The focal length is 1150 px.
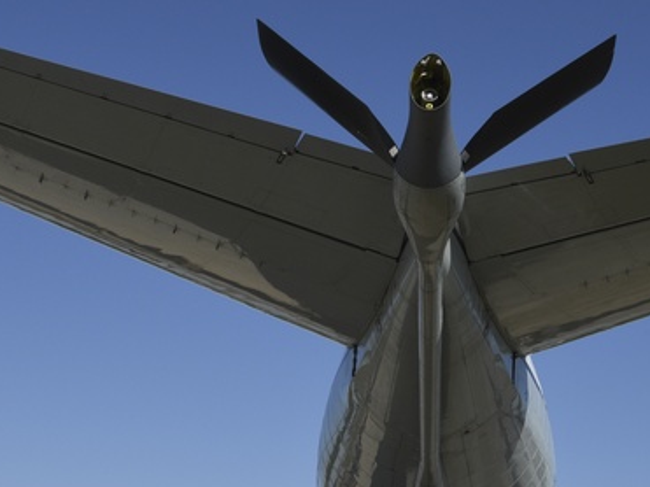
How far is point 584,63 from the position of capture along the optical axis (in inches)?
268

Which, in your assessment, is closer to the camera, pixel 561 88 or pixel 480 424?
pixel 561 88

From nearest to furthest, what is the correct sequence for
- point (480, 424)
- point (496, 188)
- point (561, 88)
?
1. point (561, 88)
2. point (496, 188)
3. point (480, 424)

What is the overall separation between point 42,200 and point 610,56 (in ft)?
13.4

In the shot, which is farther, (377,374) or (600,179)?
(377,374)

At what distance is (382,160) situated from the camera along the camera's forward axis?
27.3 ft

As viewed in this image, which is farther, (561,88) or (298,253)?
(298,253)

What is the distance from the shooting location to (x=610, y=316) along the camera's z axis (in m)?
9.33

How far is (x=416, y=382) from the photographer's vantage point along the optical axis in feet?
32.5

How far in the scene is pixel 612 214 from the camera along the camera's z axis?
26.7 feet

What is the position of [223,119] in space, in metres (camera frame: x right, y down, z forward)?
(-0.69, -0.85, 8.09)

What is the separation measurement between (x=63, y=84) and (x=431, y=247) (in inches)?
104

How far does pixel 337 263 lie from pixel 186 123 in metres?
1.87

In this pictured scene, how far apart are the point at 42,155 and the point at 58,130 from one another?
0.73ft

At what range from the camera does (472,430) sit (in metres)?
10.4

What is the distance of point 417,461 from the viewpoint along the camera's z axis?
10.7 metres

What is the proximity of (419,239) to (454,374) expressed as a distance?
2.54 meters

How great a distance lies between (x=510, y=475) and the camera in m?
11.0

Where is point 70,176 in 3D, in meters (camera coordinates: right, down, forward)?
(-1.73, -0.46, 8.14)

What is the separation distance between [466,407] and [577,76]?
4130mm

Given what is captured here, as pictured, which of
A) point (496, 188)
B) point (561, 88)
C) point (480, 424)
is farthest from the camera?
point (480, 424)

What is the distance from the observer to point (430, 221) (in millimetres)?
7459

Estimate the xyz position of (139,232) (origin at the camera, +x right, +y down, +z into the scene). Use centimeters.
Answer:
(-133, -8, 853)
